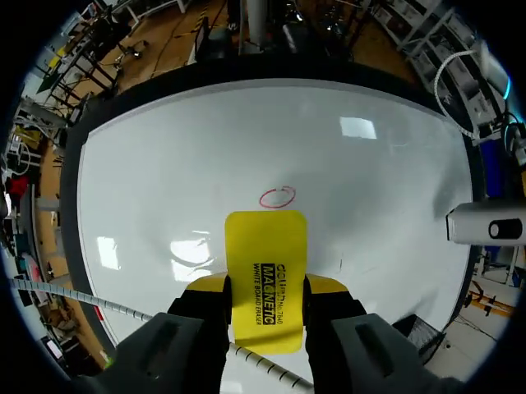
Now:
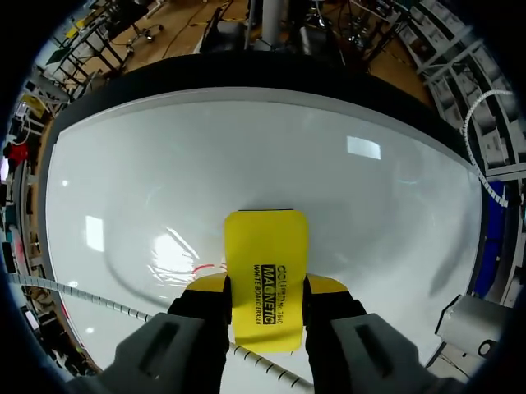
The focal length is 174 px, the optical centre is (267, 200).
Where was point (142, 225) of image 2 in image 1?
[213, 173]
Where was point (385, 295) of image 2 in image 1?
[397, 208]
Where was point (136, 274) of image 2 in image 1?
[205, 218]
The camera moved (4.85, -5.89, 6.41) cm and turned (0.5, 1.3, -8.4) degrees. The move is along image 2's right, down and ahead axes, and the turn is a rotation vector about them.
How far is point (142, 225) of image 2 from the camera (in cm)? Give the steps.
In image 1: (213, 173)
Lens distortion: too large to triangulate
Estimated depth ≈ 12.0 cm
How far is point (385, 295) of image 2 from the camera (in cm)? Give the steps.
In image 1: (397, 208)
Lens distortion: too large to triangulate
Estimated depth ≈ 12.6 cm
